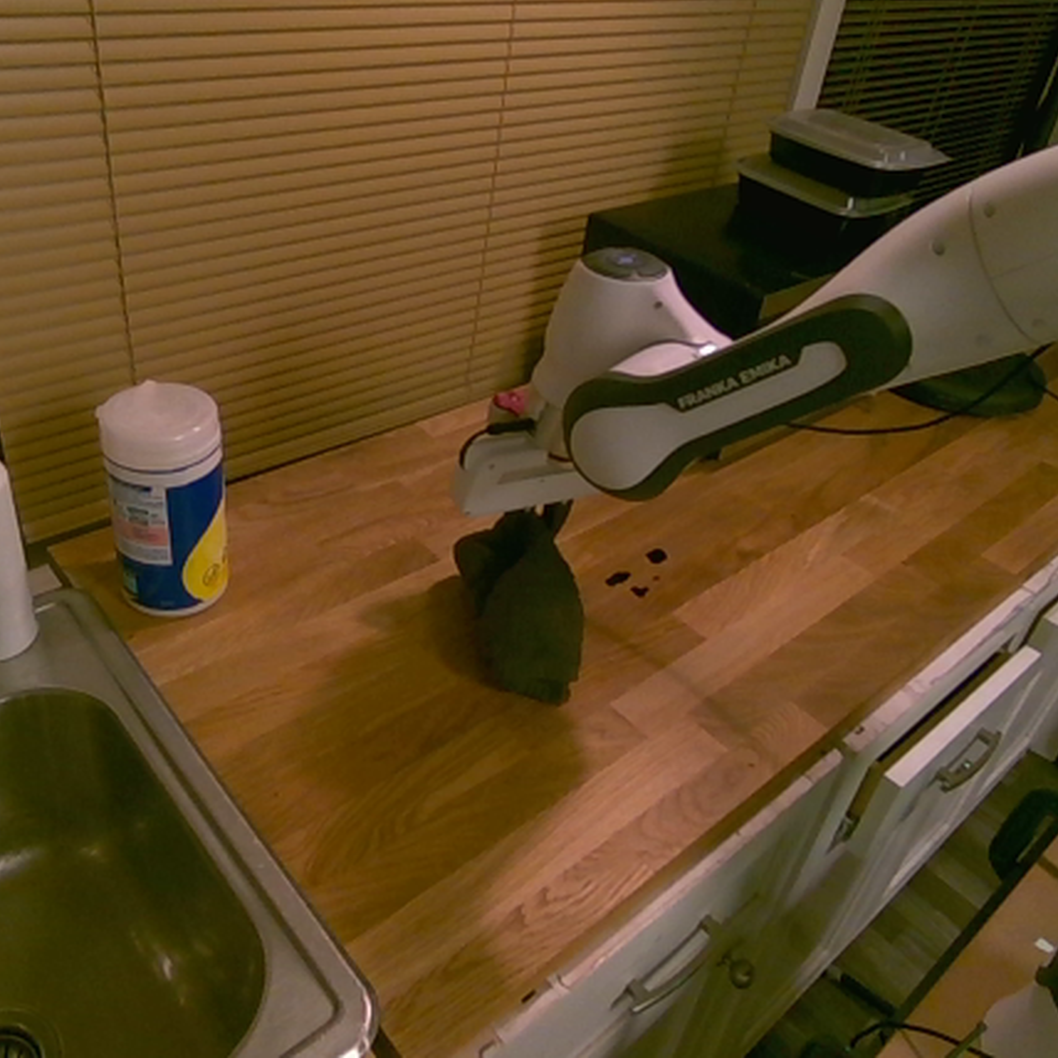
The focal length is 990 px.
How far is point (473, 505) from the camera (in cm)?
89.2
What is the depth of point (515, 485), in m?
0.898
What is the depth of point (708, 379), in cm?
66.1
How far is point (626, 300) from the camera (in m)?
0.769
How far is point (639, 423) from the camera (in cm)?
69.8
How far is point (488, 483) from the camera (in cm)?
87.9
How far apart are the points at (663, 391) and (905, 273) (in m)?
0.166
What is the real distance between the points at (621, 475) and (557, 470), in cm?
19.5
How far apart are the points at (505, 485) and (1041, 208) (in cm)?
46.8
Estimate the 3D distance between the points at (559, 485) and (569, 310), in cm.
19.2
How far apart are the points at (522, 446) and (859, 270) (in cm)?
33.4
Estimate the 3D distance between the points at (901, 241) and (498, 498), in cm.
40.7
